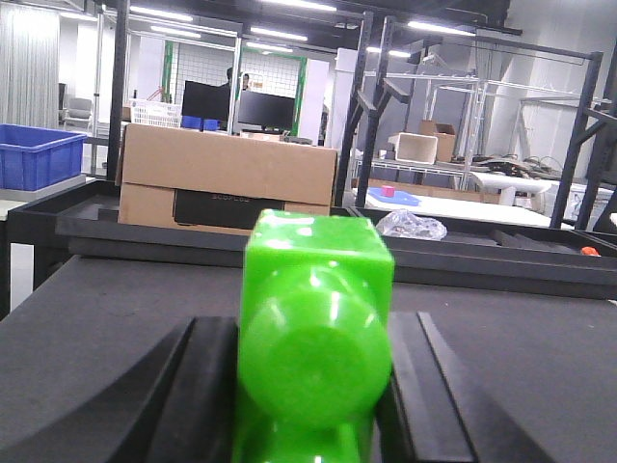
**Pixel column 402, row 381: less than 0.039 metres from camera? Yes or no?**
no

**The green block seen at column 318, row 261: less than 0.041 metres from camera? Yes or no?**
no

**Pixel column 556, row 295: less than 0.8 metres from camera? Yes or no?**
no

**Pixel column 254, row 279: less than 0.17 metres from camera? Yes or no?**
yes

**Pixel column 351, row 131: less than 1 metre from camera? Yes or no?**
no

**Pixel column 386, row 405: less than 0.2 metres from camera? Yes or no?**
yes

